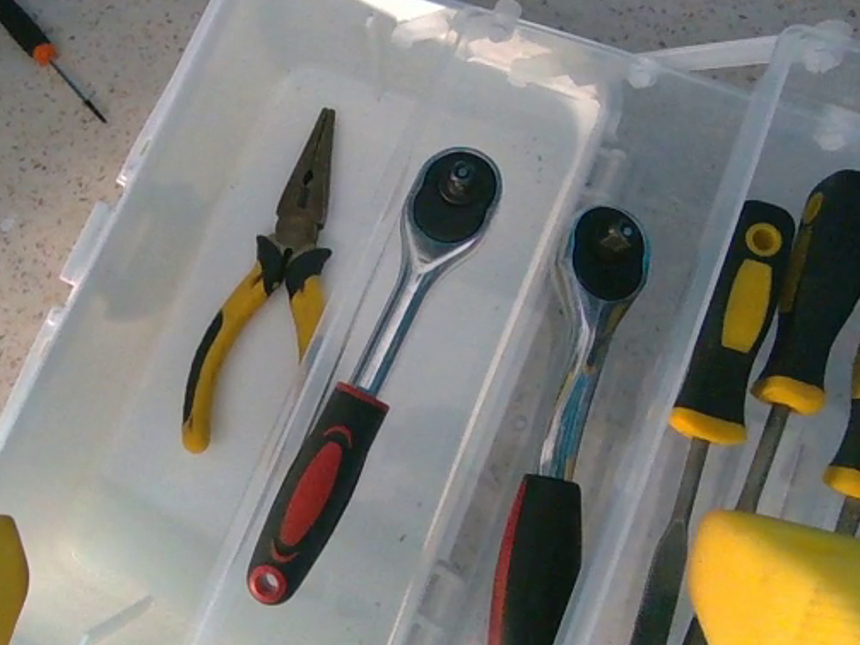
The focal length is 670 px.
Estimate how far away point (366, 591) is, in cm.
26.9
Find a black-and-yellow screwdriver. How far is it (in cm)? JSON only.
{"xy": [845, 206], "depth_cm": 16.0}
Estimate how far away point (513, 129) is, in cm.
29.9
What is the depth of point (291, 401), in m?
0.28
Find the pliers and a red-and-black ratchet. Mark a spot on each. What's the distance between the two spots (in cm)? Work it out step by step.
Pliers: pixel (291, 254), depth: about 29.1 cm
Red-and-black ratchet: pixel (453, 197), depth: about 20.9 cm
Offset in the image plane: about 5.8 cm
Depth offset = 29.1 - 20.9 = 8.2 cm
Straight-line distance = sqrt(offset in the image plane^2 + depth offset^2) = sqrt(5.8^2 + 8.2^2) = 10.0 cm
